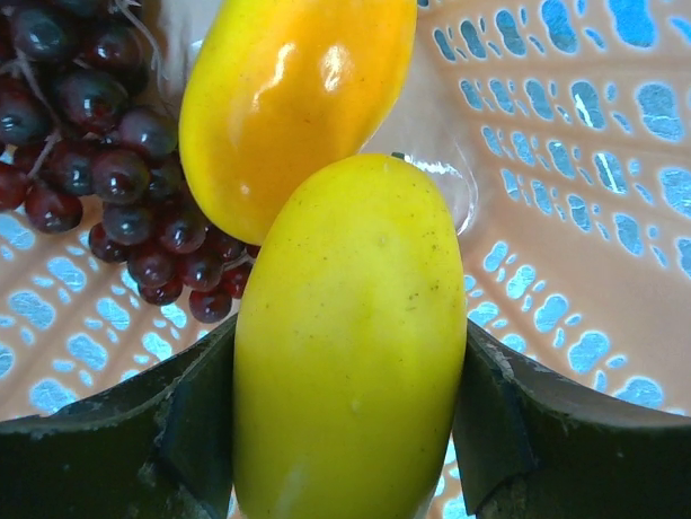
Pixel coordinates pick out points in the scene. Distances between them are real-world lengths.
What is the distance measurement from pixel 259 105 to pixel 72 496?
111 mm

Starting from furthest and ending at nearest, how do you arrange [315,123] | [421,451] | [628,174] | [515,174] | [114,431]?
[515,174], [315,123], [628,174], [421,451], [114,431]

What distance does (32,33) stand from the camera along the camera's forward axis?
0.437 feet

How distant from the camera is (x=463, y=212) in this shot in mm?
228

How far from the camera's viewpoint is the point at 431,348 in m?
0.096

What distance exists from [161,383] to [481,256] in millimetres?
168

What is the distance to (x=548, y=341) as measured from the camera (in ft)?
0.554

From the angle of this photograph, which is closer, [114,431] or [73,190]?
[114,431]

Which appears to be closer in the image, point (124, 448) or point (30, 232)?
point (124, 448)

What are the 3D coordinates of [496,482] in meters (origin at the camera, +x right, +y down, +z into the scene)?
(0.031, 0.046, 0.090)

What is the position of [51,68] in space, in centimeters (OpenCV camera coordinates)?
(-9.5, -6.2, 14.3)

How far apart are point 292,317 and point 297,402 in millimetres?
18

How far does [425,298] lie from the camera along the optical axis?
97 mm

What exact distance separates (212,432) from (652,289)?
13.5 cm

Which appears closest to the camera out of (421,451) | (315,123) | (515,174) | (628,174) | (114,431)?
(114,431)

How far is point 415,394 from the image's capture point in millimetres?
93

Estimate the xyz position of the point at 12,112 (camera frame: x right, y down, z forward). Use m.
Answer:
(-0.103, -0.045, 0.136)

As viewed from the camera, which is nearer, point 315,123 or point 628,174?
point 628,174

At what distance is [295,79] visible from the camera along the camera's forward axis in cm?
13.4

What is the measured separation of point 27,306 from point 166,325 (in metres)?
0.055

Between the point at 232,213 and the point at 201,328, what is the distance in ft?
0.249

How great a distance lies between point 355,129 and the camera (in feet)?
0.491

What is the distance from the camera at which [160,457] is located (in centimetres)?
7.5
